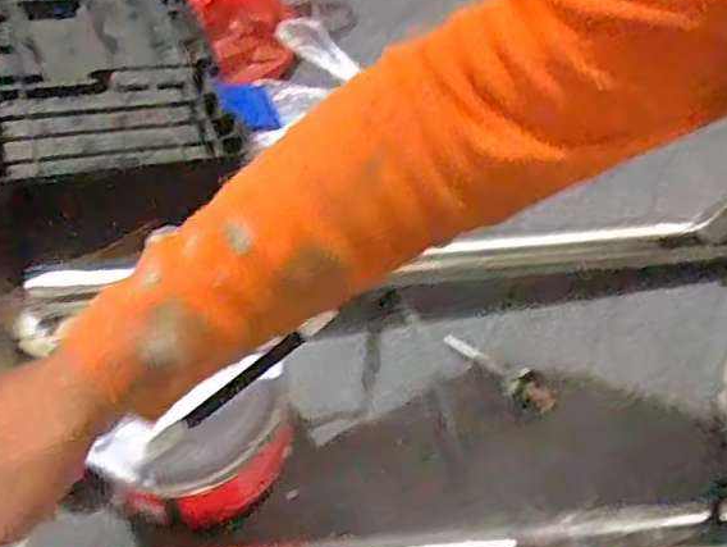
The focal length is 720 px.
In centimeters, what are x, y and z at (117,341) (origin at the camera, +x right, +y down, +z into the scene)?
(-9.9, 2.7, 28.0)

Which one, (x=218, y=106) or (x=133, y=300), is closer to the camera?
(x=133, y=300)

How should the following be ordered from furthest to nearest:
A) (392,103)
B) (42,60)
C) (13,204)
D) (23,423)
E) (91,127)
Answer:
(42,60), (91,127), (13,204), (392,103), (23,423)

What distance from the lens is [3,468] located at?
0.907ft

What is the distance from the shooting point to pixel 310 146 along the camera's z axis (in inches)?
12.39

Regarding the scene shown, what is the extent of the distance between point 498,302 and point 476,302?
0.056 ft

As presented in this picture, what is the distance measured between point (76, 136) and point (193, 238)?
0.250 meters

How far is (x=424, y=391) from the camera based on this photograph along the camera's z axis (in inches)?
20.72

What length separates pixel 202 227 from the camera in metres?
0.307

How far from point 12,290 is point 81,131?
0.411ft

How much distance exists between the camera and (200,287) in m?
0.292

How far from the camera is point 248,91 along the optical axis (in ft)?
1.944

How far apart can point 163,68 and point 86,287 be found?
0.207m

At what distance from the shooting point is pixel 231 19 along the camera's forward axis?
67.0 cm

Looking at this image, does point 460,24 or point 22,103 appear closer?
point 460,24

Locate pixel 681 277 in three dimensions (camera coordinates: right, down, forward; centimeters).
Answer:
(23.8, 0.2, 58.6)

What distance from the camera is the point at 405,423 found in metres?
0.513

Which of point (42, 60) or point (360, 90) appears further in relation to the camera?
point (42, 60)

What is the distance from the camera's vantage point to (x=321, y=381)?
0.512m

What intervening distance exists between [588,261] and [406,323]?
5.66 inches

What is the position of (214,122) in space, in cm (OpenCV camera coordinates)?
(-11.5, -11.7, 54.0)

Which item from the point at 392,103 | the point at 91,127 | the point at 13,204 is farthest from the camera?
the point at 91,127

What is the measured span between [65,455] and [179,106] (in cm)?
33.2
